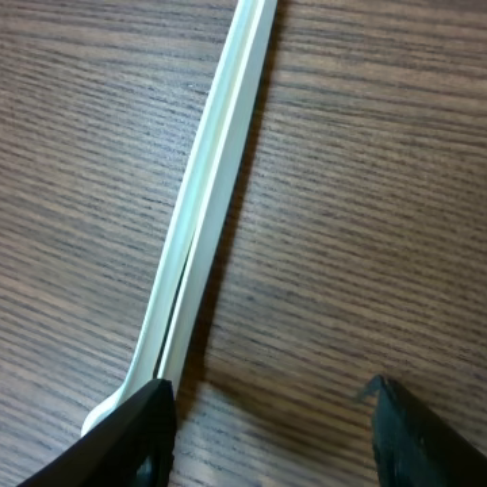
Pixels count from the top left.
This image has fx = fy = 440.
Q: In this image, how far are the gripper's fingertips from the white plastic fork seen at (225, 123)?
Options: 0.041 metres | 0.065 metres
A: 0.065 metres
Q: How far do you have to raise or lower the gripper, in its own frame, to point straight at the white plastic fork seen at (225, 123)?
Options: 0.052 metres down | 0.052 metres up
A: 0.052 metres up
